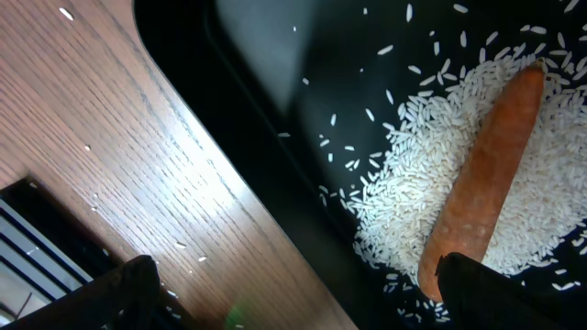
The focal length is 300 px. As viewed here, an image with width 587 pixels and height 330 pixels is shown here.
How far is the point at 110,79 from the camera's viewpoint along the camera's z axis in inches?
6.31

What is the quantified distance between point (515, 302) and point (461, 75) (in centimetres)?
10.4

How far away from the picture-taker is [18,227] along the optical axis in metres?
0.191

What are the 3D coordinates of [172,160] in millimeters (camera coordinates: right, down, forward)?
(-74, -3, 179)

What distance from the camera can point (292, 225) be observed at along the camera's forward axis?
0.146 m

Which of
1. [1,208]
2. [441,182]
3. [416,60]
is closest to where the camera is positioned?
[416,60]

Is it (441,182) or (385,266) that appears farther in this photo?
(385,266)

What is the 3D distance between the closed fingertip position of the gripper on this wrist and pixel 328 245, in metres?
0.078

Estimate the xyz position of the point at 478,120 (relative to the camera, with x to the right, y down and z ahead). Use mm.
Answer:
(88, -22, 142)

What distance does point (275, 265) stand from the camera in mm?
206

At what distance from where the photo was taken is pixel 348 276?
176mm

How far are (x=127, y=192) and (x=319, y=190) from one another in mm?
125

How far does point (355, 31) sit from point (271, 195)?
84 millimetres

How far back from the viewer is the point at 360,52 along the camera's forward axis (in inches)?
5.40

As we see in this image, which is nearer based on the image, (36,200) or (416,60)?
(416,60)

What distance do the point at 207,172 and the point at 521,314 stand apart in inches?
6.18

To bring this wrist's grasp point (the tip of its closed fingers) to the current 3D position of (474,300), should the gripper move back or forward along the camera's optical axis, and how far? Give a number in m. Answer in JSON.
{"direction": "back", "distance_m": 0.020}

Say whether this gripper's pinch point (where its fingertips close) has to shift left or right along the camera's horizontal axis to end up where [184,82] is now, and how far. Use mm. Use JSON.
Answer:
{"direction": "left", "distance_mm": 43}

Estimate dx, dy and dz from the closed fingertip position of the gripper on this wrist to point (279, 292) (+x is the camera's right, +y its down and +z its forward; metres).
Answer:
(-0.011, 0.059, 0.121)

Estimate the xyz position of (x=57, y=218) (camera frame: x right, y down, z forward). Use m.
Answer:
(-0.164, 0.036, 0.202)

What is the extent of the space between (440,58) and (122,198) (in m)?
0.203

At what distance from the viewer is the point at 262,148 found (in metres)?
0.148

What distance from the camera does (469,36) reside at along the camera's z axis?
5.07 inches

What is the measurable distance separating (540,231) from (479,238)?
5.2 cm

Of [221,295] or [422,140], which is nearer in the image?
[422,140]

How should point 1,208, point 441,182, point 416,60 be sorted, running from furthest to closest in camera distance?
1. point 1,208
2. point 441,182
3. point 416,60

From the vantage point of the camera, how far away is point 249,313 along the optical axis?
9.07 inches
